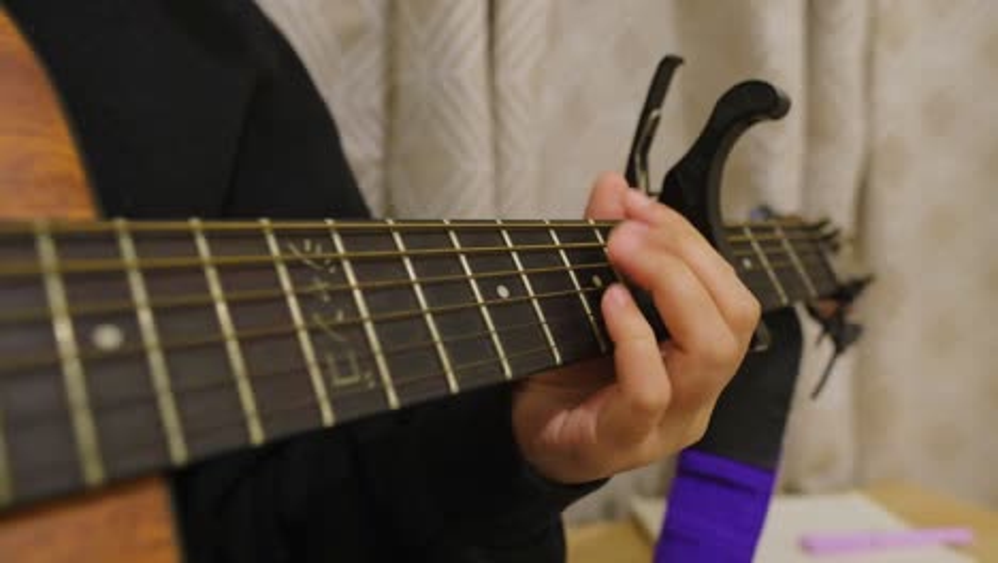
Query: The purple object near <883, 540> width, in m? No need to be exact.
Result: Approx. 0.01 metres.
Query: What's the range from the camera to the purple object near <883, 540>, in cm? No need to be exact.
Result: Approx. 73 centimetres.
